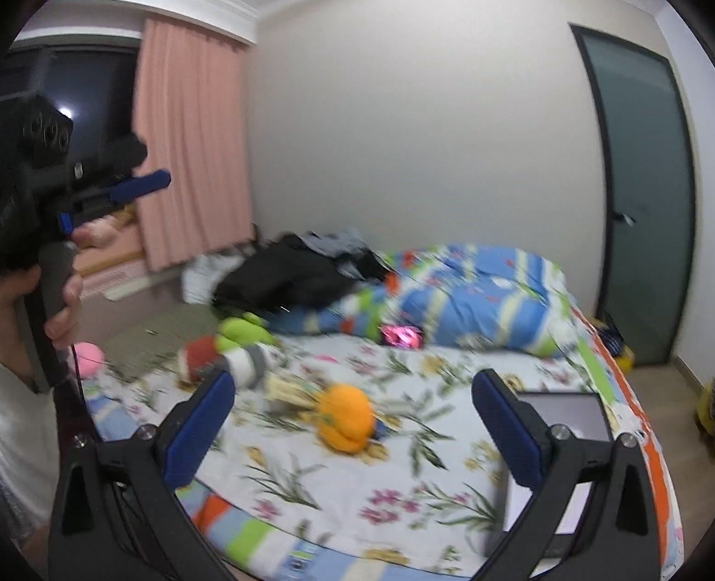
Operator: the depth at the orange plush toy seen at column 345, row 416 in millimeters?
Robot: 510 millimeters
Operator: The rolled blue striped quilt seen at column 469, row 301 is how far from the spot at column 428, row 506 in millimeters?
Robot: 631 millimeters
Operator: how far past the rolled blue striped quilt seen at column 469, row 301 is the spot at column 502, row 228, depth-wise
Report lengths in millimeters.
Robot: 452 millimeters
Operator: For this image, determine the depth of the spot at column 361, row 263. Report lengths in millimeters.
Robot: 1141 millimeters
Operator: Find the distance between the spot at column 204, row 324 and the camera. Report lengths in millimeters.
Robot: 1160 millimeters
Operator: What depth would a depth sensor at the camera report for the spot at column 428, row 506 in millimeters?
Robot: 374 millimeters
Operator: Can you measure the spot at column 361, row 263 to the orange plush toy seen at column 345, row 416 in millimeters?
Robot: 725 millimeters
